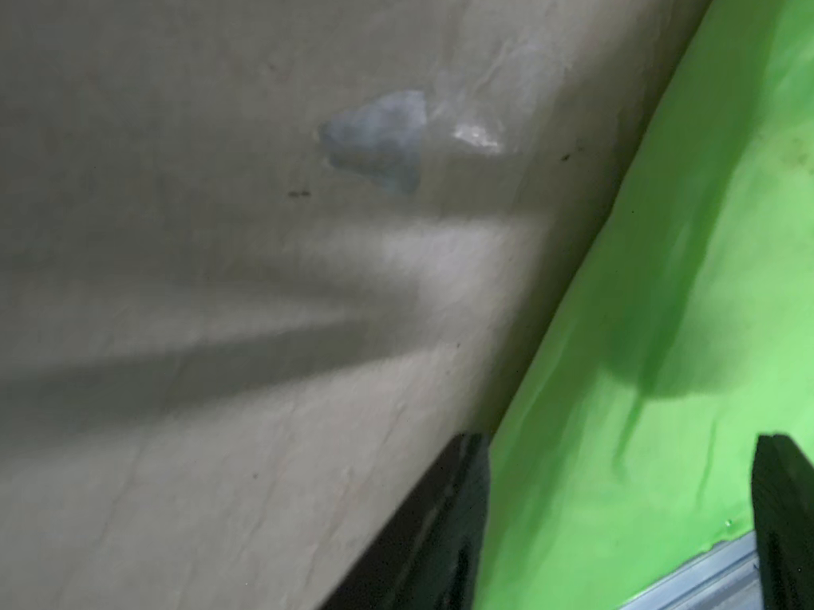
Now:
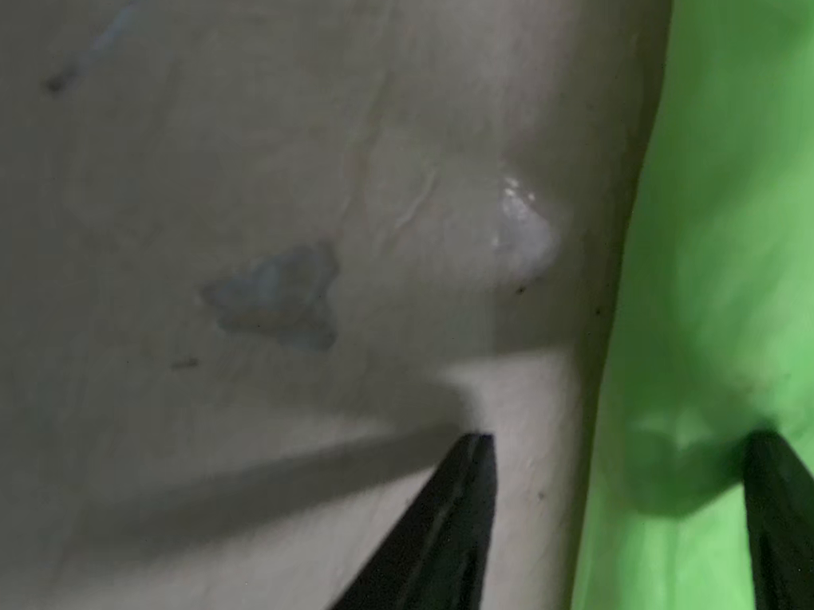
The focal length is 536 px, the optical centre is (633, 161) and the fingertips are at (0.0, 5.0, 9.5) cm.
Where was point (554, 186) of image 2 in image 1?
[601, 64]
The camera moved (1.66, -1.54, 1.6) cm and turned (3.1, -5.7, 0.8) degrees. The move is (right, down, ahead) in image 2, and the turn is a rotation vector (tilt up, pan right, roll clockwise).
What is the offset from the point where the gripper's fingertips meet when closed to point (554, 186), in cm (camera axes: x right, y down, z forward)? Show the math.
Same point in image 1: (601, 64)
Lens distortion: small
With the camera's turn undone = (601, 64) rotated by (-3.1, 5.7, -0.8) degrees = (653, 94)
Disparity in x = 653 - 554 = 99 px
Pixels from centre = 653 - 633 = 20 px
Depth = (focal length * move right - pixels from centre * move ahead) / disparity = (536 * 1.66 - 20 * 1.6) / 99 = (889.76 - 32) / 99 = 857.76 / 99 = 8.7 cm
Right of the camera = (x - centre x) * depth / focal length = (554 - 633) * 8.7 / 536 = -1.3 cm
Down from the camera = (y - centre y) * depth / focal length = (186 - 161) * 8.7 / 536 = 0.4 cm
From the fingertips = (right, down, depth) - fingertips = (-1.3, 0.4, 8.7) - (0.0, 5.0, 9.5) = (-1.3, -4.6, -0.8) cm
Would the fingertips close on that exact spot? no
